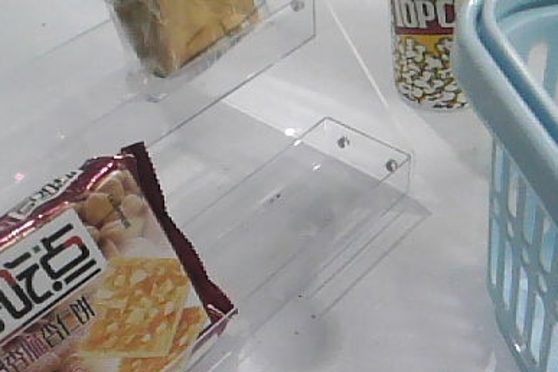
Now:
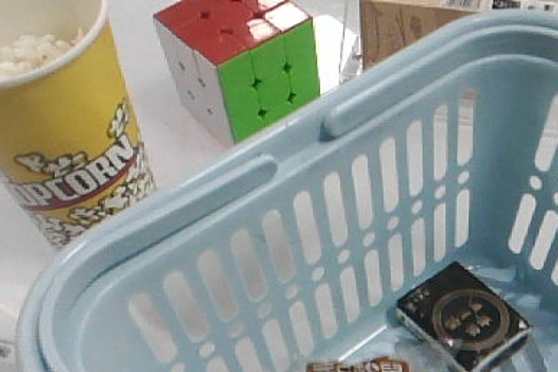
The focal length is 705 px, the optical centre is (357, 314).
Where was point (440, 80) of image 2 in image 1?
out of view
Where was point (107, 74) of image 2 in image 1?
out of view
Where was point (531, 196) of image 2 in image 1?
out of view
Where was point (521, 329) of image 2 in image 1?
out of view
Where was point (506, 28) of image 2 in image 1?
out of view
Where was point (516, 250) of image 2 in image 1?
out of view
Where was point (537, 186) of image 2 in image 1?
out of view
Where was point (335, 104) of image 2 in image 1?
out of view
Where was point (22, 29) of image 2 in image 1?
out of view
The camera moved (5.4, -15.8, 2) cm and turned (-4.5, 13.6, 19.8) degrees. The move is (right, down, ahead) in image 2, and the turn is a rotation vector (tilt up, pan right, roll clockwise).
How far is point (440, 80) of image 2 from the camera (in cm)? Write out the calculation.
In image 1: out of view, so can't triangulate
Depth ~ 37.5 cm
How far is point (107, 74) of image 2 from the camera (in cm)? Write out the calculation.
In image 1: out of view, so can't triangulate
Depth ~ 41.5 cm
